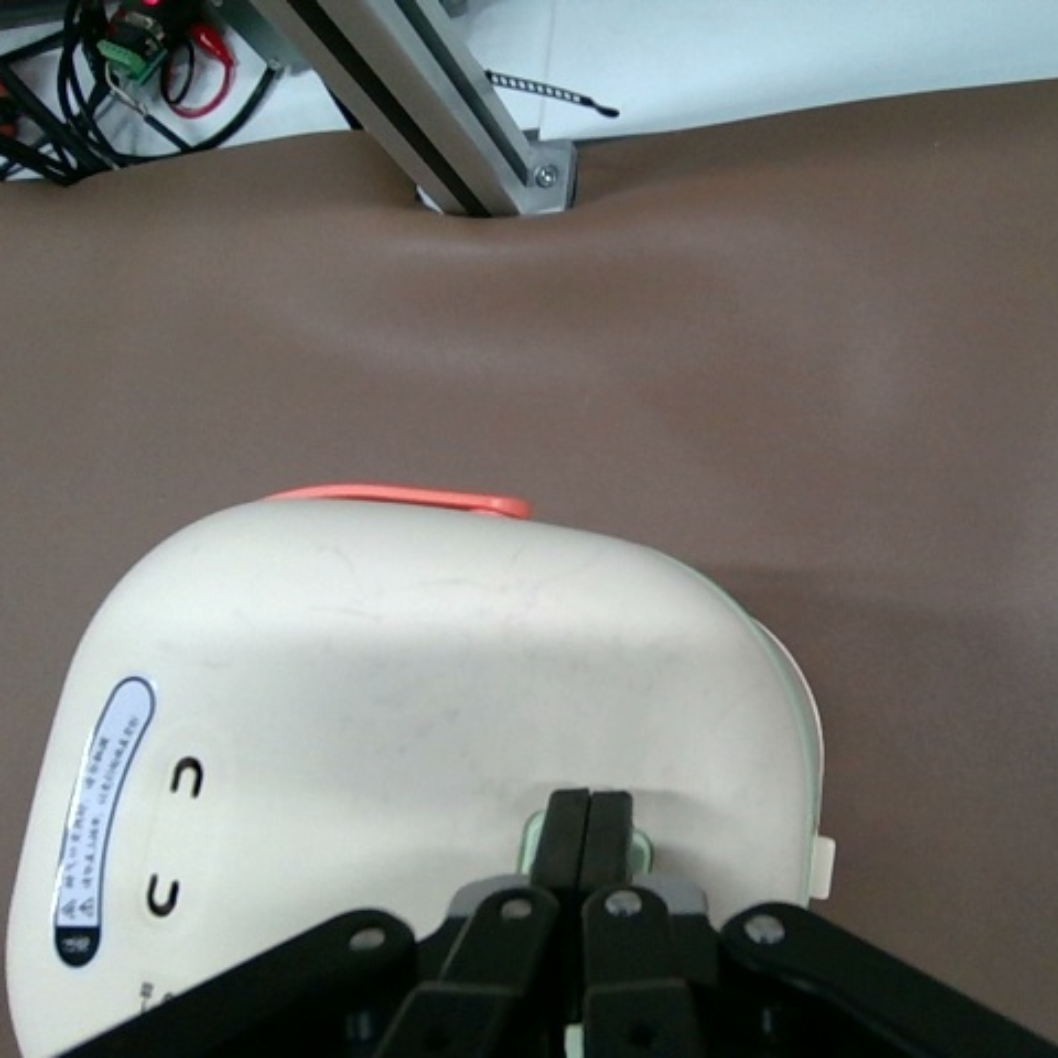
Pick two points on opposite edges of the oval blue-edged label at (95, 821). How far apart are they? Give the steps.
True span ≈ 5.9 cm
Opposite edges: (63, 961), (130, 678)
Span in pixels = sqrt((130 - 63)^2 + (961 - 678)^2) = 291 px
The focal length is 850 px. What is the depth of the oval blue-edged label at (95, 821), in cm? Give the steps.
Depth = focal length * true span / span in pixels = 850 * 5.9 / 291 = 17.2 cm
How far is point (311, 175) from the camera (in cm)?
44.0
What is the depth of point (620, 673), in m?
0.172
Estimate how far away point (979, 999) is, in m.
0.306
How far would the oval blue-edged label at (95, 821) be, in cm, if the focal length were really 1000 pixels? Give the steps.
Depth = focal length * true span / span in pixels = 1000 * 5.9 / 291 = 20.3 cm
